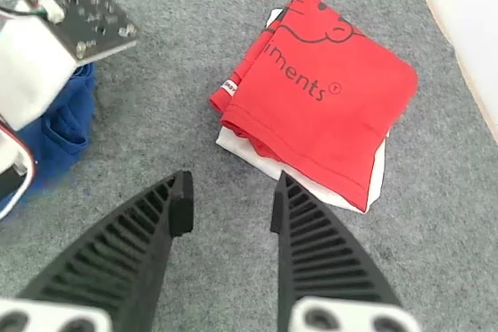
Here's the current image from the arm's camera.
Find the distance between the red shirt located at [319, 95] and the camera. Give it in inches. Maybe 14.6 inches.
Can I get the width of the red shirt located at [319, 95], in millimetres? Close to 169 millimetres.
